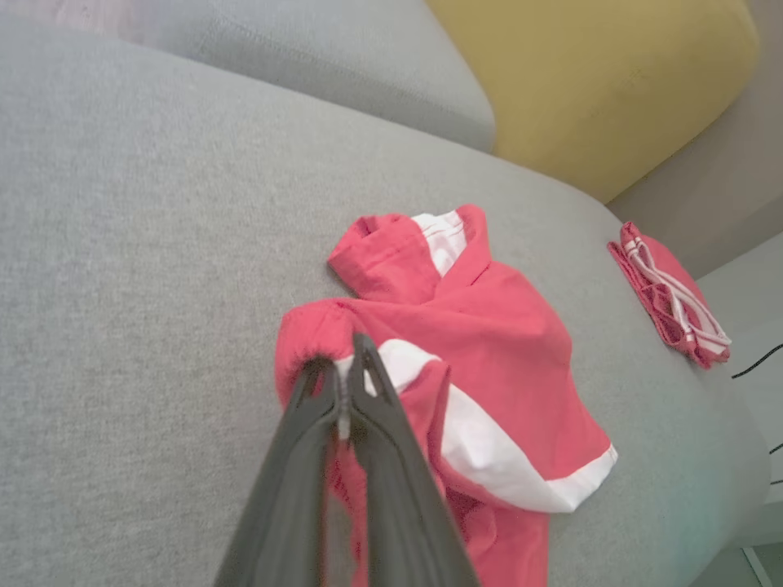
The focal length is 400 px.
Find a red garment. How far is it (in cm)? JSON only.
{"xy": [466, 331], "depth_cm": 19.7}
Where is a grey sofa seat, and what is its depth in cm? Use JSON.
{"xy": [93, 196], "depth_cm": 20.0}
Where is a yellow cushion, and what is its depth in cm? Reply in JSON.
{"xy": [612, 74], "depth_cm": 62.6}
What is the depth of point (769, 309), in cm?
83.0
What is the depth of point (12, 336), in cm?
15.3
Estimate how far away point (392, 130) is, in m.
0.403
